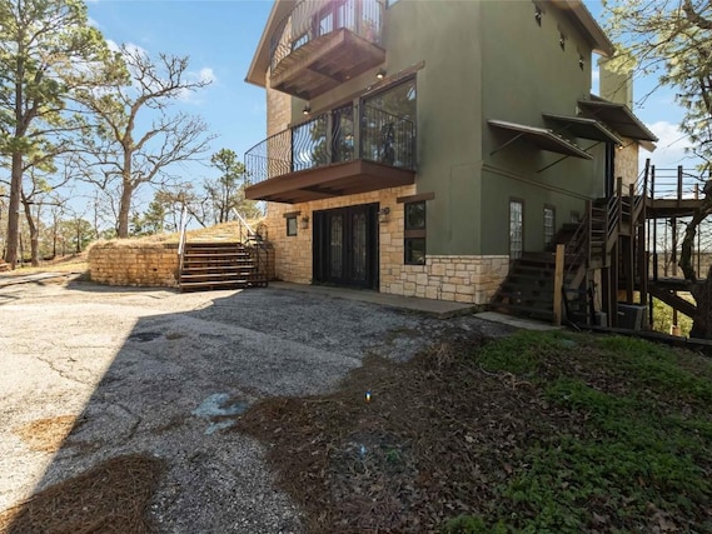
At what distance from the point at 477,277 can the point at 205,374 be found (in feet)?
18.4

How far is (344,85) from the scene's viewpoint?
34.4 ft

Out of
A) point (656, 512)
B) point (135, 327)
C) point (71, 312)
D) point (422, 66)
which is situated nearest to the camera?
point (656, 512)

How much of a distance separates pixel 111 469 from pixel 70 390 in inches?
65.2

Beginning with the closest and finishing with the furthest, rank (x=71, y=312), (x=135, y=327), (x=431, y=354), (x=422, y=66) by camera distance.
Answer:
(x=431, y=354), (x=135, y=327), (x=71, y=312), (x=422, y=66)

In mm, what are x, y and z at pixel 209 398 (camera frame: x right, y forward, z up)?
(-1331, 3410, -1198)

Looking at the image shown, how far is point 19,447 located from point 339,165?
22.2ft

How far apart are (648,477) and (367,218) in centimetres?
824

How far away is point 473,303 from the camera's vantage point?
25.2ft

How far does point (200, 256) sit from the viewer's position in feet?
35.5

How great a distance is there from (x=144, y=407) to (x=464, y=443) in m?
2.67

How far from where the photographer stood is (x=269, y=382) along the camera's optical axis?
3.80 metres

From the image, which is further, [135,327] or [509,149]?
[509,149]

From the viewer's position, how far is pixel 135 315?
6.78 metres

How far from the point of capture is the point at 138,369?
411 cm

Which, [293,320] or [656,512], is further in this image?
[293,320]

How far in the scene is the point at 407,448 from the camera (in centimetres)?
267

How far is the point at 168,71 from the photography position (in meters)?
19.0

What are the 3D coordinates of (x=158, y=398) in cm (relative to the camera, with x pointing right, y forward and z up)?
(-179, 340, -119)

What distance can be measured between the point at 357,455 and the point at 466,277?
5879mm

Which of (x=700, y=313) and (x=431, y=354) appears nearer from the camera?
(x=431, y=354)

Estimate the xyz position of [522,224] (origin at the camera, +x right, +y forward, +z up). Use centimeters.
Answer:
(396, 877, 101)

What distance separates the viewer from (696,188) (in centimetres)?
1025
